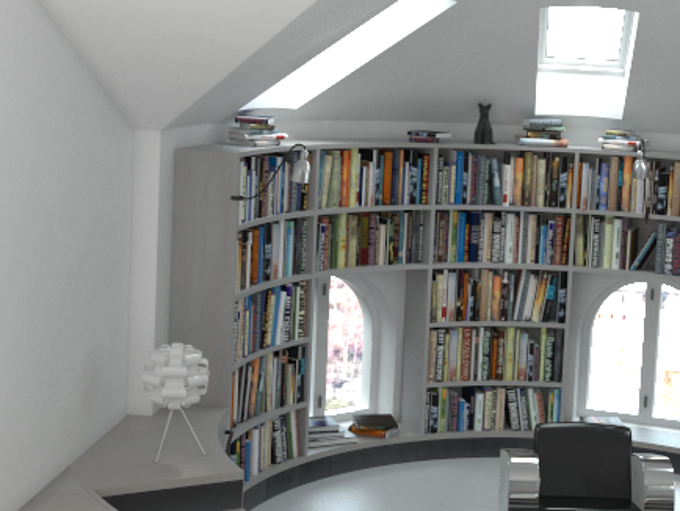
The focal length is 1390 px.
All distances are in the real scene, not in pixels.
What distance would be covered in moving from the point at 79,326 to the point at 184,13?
163 cm

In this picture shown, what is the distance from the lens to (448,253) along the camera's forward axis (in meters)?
8.96

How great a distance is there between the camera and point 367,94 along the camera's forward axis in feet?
27.9

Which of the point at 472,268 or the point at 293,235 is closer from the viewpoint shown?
the point at 293,235

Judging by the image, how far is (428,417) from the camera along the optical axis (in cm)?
905

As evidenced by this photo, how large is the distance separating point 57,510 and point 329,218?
3099mm

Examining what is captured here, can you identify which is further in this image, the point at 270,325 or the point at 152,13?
the point at 270,325

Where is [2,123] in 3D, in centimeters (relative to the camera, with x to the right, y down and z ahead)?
(-128, -51, 541)

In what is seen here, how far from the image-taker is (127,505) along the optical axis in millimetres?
6255

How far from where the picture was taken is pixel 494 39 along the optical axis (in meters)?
8.19

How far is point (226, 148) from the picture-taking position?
7.64 metres

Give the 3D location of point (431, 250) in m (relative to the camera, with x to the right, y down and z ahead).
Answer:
(0.58, -0.04, 8.82)

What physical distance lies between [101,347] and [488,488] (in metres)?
2.82

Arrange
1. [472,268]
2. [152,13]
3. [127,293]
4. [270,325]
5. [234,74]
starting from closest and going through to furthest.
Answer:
1. [152,13]
2. [234,74]
3. [127,293]
4. [270,325]
5. [472,268]

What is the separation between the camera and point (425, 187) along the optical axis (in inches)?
347

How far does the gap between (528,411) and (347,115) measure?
7.53 feet

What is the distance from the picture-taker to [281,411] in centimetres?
823

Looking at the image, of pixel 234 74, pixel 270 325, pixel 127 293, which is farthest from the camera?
pixel 270 325

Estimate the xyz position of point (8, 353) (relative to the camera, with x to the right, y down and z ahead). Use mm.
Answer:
(-1297, 381, 5657)

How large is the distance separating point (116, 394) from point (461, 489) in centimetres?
239

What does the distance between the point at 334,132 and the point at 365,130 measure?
239 mm

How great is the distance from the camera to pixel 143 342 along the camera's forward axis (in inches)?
287

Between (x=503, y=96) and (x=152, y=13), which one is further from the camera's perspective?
(x=503, y=96)
